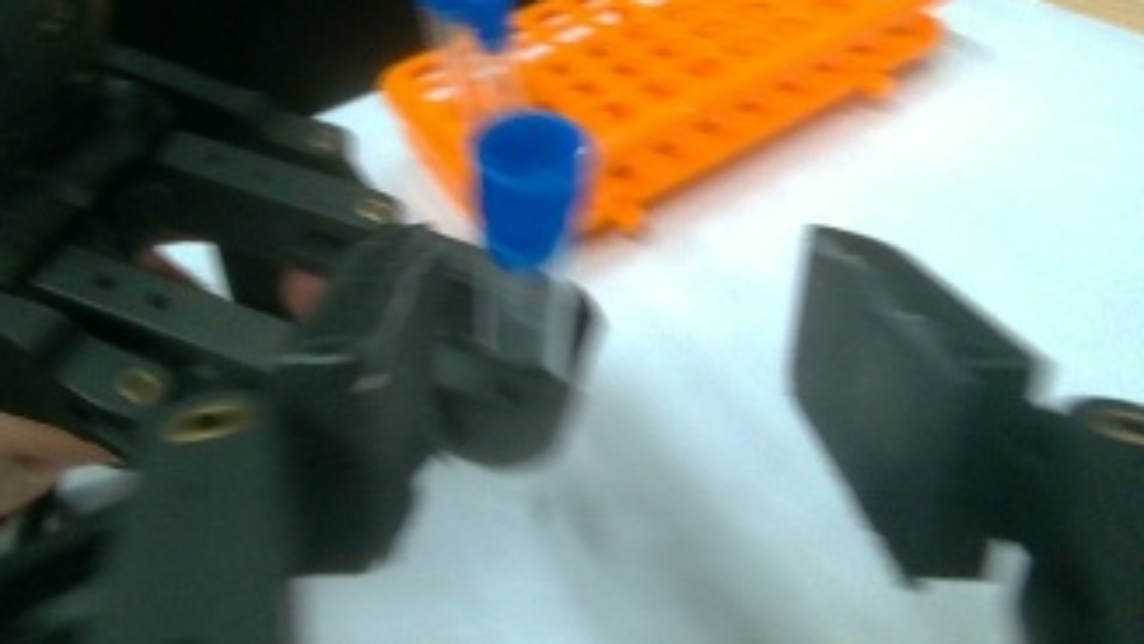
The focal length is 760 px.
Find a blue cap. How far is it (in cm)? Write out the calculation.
Position in the image: (533, 145)
Edges: (481, 189), (585, 189)
Span in the image = 585 − 481 = 104 px
True span ≈ 1.4 cm
Distance from the camera = focal length × true span ÷ span in the image = 760 × 1.4 ÷ 104 = 10.2 cm
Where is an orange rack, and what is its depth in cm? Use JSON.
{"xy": [687, 54], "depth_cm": 32.3}
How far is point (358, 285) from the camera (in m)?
0.089
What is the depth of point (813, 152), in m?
0.335
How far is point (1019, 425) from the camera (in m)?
0.068
